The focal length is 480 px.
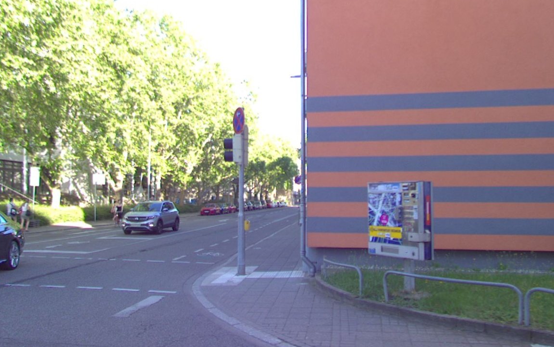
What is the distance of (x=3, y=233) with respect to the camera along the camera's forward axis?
10058mm

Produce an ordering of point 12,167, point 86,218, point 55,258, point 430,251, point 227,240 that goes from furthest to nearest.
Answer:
point 12,167 > point 86,218 > point 227,240 > point 55,258 > point 430,251

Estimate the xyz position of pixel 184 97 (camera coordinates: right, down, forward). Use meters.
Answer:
(-8.79, -7.01, 45.31)

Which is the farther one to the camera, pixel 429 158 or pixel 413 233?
pixel 429 158

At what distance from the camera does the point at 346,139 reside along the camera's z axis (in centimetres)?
920

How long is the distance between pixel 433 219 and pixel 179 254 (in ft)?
34.5

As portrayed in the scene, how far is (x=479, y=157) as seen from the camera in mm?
8902

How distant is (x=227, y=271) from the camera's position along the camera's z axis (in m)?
11.4

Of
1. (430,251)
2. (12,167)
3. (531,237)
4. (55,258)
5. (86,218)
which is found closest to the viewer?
(430,251)

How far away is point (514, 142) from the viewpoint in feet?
29.0

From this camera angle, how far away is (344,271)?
28.6 feet

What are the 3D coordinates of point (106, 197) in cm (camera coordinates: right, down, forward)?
(-1975, 272, 5425)

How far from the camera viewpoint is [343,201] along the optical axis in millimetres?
9119

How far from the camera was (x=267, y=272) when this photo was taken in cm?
1090

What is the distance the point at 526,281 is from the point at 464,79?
356 centimetres

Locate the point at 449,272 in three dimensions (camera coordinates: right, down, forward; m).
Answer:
(3.09, 1.72, 8.77)

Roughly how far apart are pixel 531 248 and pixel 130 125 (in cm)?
3774

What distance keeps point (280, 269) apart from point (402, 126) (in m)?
4.47

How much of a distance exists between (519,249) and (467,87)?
2952mm

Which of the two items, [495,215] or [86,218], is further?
[86,218]

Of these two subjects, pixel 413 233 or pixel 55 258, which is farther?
pixel 55 258

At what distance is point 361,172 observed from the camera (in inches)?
358

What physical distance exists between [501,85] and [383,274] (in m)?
3.92
